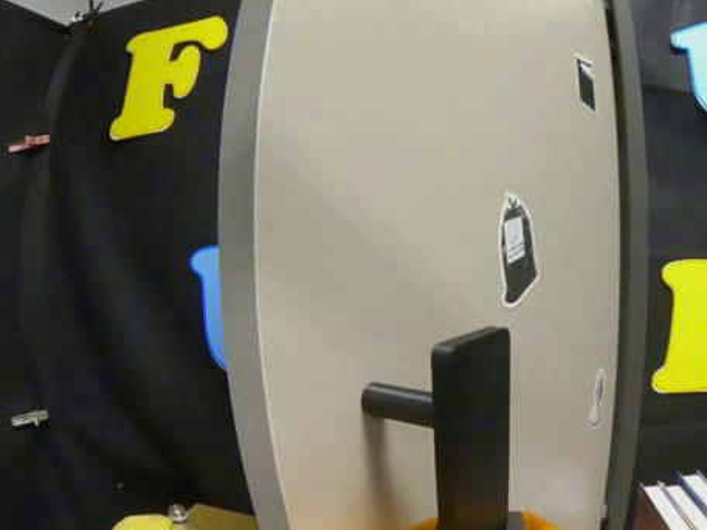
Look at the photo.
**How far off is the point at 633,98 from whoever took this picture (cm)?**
36.3

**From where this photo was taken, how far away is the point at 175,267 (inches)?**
36.5

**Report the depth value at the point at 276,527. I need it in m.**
0.121

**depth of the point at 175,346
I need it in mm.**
927

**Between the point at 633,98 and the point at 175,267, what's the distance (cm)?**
81.8

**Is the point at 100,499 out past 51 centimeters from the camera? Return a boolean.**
true

